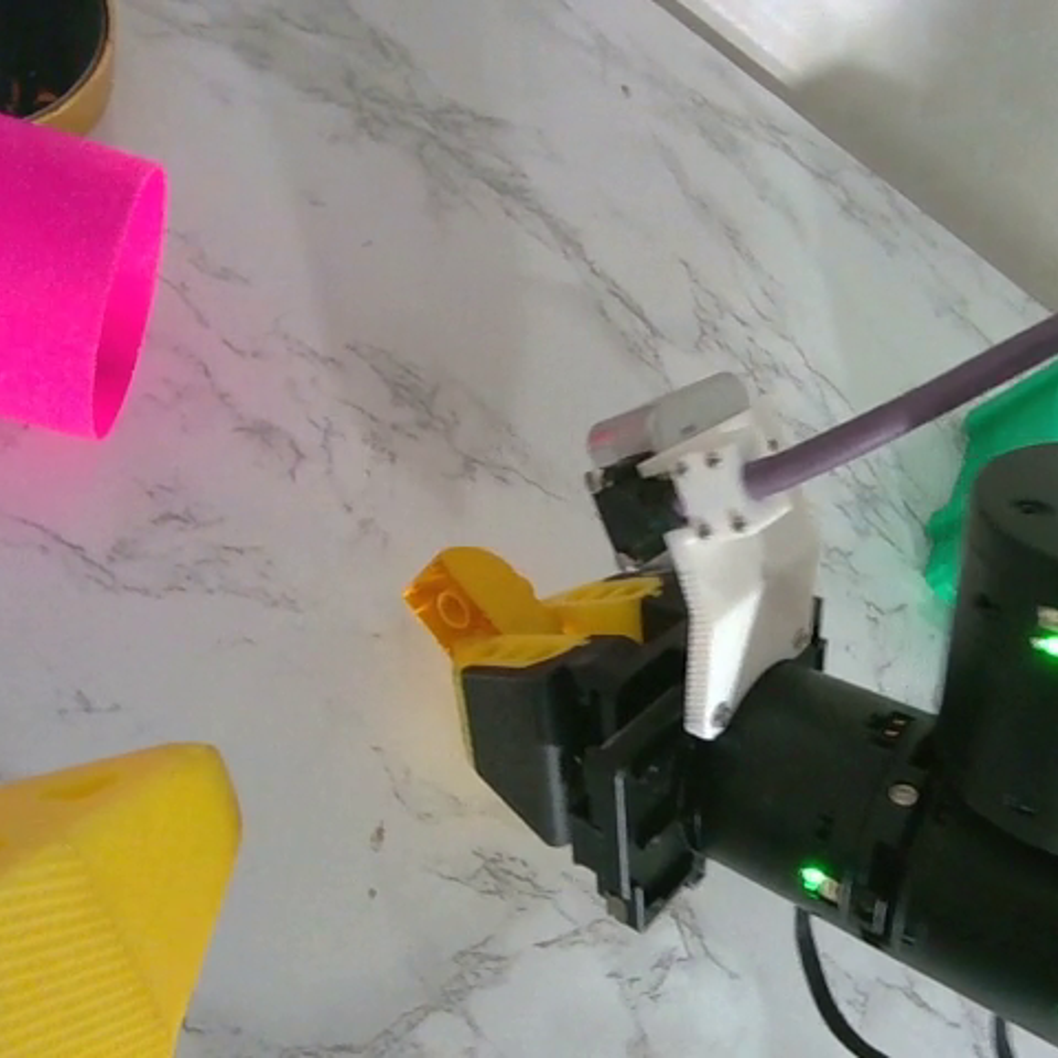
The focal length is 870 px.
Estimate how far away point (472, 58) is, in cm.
42.0
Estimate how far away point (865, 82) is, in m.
0.551
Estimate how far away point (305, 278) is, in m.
0.329
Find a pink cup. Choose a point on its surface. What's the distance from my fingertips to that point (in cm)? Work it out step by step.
Where the fingertips would meet: pixel (667, 794), depth: about 9.5 cm
Pink cup: pixel (60, 214), depth: about 21.6 cm
Forward = object depth - fingertip depth = 21.6 - 9.5 = 12.1 cm
Right of the fingertips: about -15.2 cm
Down from the fingertips: about -10.8 cm
Distance = sqrt(forward^2 + right^2 + down^2) = sqrt(12.1^2 + (-15.2)^2 + (-10.8)^2) = 22.2 cm
